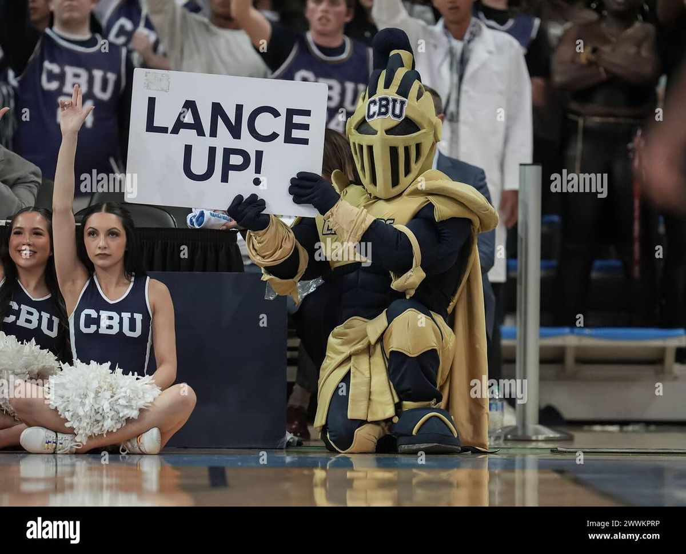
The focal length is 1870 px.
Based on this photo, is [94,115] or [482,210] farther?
[94,115]

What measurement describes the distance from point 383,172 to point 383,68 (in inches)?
15.3

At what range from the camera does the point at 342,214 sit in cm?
529

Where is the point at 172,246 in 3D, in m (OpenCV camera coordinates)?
(-0.57, -0.10, 6.24)

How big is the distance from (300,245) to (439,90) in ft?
12.3

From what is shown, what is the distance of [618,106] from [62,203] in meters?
5.25

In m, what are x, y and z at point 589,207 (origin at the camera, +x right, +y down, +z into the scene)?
(1.32, -0.37, 10.04)

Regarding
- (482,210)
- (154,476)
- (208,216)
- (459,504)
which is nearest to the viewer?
(459,504)

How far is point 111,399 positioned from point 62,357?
679mm

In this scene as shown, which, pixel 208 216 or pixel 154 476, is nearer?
pixel 154 476

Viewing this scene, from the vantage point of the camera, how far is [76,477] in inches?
167

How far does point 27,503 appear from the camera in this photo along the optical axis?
11.2 feet

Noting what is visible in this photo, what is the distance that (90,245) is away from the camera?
18.4 feet

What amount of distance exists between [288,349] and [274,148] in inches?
108

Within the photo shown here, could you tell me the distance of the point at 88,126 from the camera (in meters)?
9.05

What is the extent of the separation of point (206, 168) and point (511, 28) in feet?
15.5

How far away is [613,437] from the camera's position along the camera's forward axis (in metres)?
8.34

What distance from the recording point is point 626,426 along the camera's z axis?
9672mm

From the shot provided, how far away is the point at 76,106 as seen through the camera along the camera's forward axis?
559 centimetres

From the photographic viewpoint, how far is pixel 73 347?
5535 mm

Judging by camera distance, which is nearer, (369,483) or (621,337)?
(369,483)

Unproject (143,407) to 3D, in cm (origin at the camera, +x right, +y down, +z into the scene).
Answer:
(-56, 37, 523)

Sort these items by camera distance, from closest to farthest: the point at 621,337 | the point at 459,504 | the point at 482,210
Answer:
the point at 459,504
the point at 482,210
the point at 621,337
